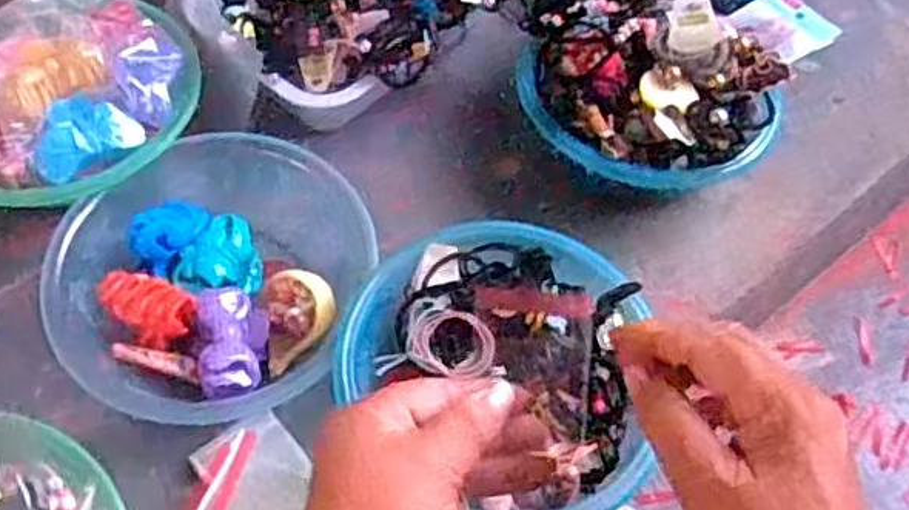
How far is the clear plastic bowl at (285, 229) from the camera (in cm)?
69.2
